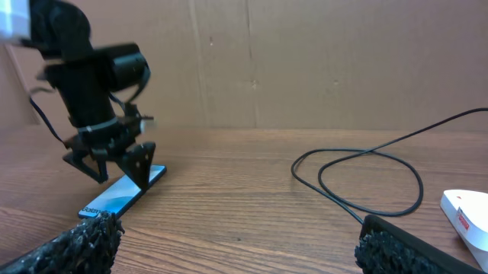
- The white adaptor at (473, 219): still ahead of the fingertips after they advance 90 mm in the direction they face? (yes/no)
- Yes
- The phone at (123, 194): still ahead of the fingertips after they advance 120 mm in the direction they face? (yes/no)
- Yes
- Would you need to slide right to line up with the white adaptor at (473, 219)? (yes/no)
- Yes
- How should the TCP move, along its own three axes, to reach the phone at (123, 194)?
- The hand-frame displacement from the fingertips to the phone at (123, 194) is 0.209 m left, 0.200 m down and 0.275 m forward.
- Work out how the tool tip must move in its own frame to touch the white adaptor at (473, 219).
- The hand-frame displacement from the fingertips to the white adaptor at (473, 219) is 0.238 m right, 0.112 m down and 0.124 m forward.
